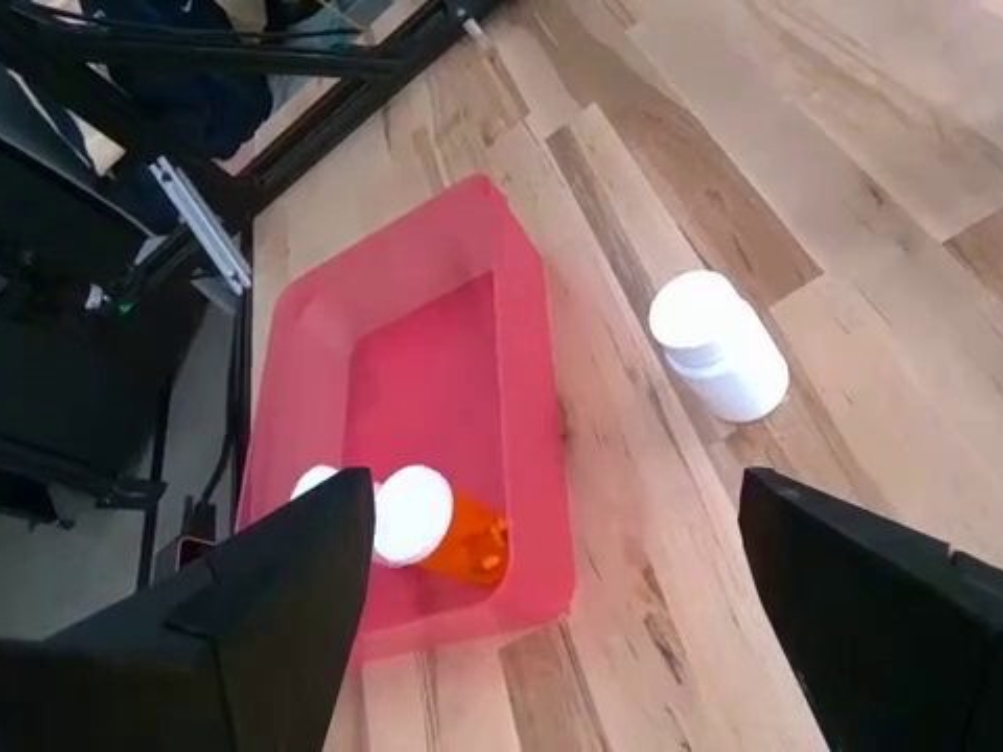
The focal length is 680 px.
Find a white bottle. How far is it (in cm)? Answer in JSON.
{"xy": [707, 326], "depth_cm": 26.1}
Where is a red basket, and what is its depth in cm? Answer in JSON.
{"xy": [410, 383], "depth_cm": 45.8}
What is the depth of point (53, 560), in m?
2.641
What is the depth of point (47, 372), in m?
2.293
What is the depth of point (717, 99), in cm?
41.1
